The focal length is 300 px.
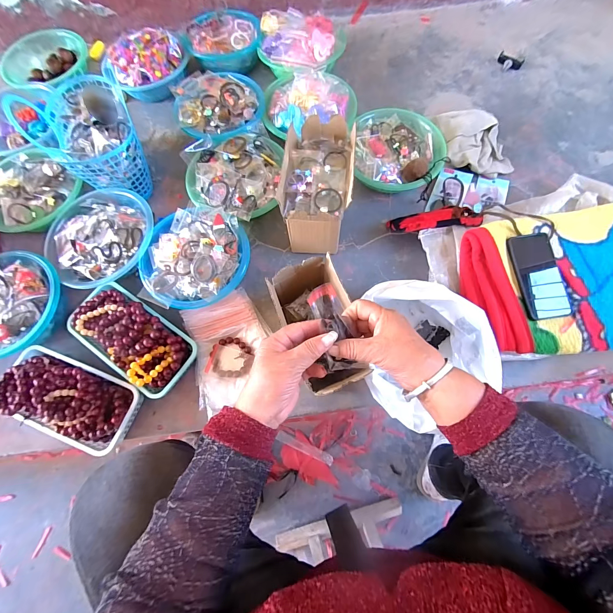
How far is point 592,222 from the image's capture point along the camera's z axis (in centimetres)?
59.2

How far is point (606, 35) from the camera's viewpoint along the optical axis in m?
0.932

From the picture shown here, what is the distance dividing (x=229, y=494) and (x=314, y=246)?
0.504 m

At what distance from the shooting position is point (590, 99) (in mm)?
842

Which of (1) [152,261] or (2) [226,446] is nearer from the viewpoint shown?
(2) [226,446]

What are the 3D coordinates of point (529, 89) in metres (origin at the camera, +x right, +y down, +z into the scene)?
(0.649, -0.631, 0.861)

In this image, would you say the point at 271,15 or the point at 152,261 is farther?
the point at 271,15

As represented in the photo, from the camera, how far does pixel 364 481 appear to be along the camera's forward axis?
2.322 feet

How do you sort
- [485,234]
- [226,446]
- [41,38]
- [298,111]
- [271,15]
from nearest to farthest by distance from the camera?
[226,446] → [485,234] → [298,111] → [271,15] → [41,38]

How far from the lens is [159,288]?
0.579 metres

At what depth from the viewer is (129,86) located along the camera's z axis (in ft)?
2.605

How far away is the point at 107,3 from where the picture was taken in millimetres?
863

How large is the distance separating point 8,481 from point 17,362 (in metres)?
0.408

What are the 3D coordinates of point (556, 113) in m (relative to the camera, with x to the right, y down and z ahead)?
(0.696, -0.537, 0.824)

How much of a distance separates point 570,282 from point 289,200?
55.7 cm

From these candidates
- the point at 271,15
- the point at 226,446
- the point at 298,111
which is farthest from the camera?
the point at 271,15

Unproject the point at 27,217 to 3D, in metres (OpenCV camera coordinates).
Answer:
(-0.635, -0.204, 0.676)

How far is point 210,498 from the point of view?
0.261m

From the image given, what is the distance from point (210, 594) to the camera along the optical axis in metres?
0.249

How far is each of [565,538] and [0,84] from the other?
1.638 metres

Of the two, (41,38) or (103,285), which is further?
(41,38)

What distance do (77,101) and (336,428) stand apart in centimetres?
98.0

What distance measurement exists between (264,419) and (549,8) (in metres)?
1.578
